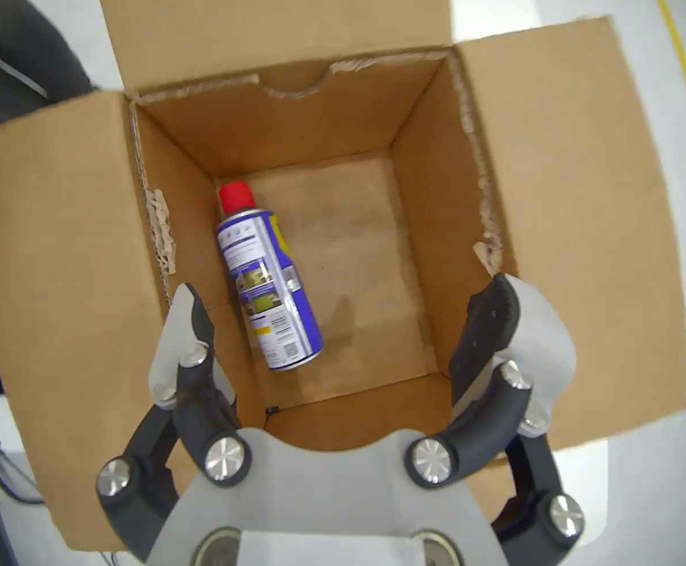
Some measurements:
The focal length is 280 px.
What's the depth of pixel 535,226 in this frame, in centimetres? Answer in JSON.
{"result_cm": 18.1}
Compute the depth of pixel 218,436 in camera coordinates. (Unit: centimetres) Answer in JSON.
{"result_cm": 6.5}
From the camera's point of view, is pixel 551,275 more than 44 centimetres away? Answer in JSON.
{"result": false}
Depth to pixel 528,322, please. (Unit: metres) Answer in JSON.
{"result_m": 0.077}
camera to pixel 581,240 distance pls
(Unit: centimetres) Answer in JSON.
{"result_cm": 17.9}
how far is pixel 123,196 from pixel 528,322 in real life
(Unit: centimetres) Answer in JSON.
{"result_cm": 21.3}
